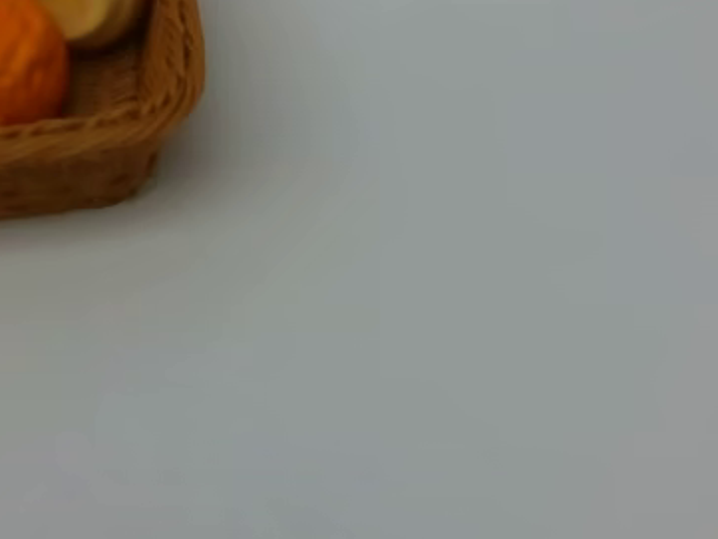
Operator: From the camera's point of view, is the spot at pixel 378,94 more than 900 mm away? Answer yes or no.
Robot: no
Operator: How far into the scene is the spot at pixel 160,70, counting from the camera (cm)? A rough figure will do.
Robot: 54 cm
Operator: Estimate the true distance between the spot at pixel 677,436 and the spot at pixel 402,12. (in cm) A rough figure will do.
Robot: 29 cm
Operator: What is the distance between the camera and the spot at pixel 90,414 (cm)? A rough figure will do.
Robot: 46 cm
